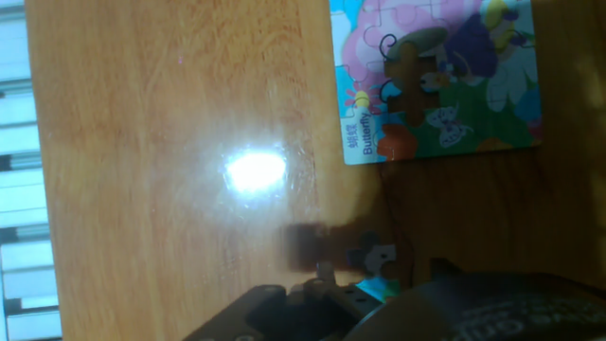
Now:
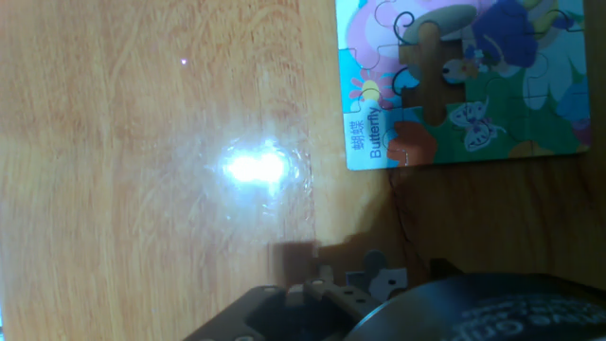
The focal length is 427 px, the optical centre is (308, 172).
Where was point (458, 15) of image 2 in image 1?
[432, 36]
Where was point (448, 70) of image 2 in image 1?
[425, 81]
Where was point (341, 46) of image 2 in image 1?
[337, 64]
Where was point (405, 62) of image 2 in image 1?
[389, 75]
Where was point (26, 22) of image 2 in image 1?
[71, 47]
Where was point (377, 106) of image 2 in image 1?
[367, 112]
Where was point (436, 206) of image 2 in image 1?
[417, 192]
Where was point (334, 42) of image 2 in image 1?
[331, 60]
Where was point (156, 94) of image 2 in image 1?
[184, 105]
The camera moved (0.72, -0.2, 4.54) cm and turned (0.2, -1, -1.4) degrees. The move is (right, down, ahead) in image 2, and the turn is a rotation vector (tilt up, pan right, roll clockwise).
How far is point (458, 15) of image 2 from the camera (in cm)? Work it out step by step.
In image 1: (432, 36)
Lens distortion: small
Without the rotation = (432, 36) rotated by (-0.2, 1, 1.4) degrees = (443, 40)
Shift in y = 40 - 15 = 25 px
Pixels from centre = 40 - 172 = -132 px
Depth = (focal length · move down - pixels from centre · move ahead) / shift = (427 · (-0.2) - (-132) · 4.54) / 25 = (-85.4 - (-599.28)) / 25 = 513.88 / 25 = 20.6 cm
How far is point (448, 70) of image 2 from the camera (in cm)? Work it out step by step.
In image 1: (425, 81)
Lens distortion: small
Without the rotation = (425, 81) rotated by (-0.2, 1, 1.4) degrees = (435, 85)
Shift in y = 85 - 70 = 15 px
Pixels from centre = 85 - 172 = -87 px
Depth = (focal length · move down - pixels from centre · move ahead) / shift = (427 · (-0.2) - (-87) · 4.54) / 15 = (-85.4 - (-394.98)) / 15 = 309.58 / 15 = 20.6 cm
